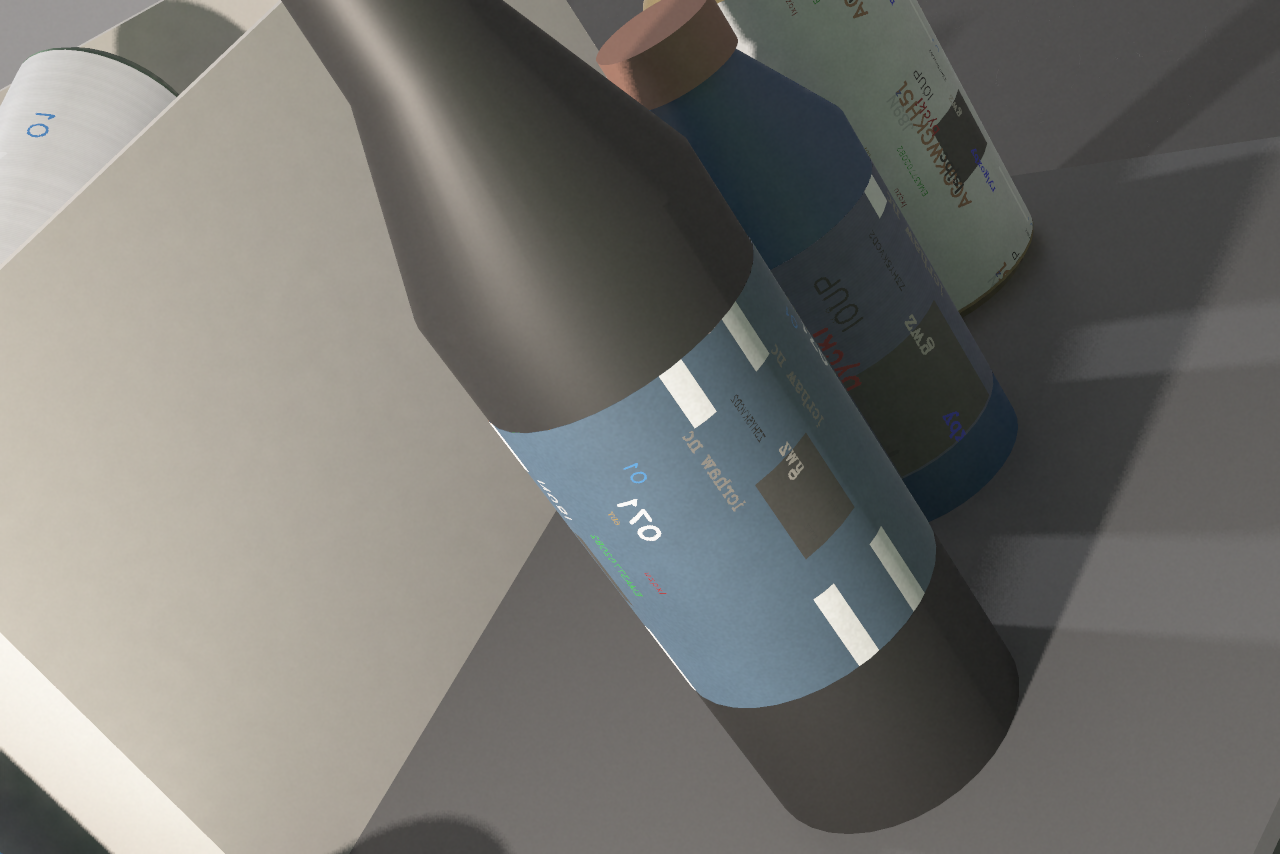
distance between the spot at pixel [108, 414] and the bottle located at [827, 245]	179 millimeters
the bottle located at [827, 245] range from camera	380 millimeters
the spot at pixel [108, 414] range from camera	410 millimeters
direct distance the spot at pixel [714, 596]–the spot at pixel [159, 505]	169 millimeters
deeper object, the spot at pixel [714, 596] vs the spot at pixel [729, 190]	the spot at pixel [729, 190]
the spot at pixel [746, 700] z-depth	330 millimeters
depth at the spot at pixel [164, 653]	411 millimeters
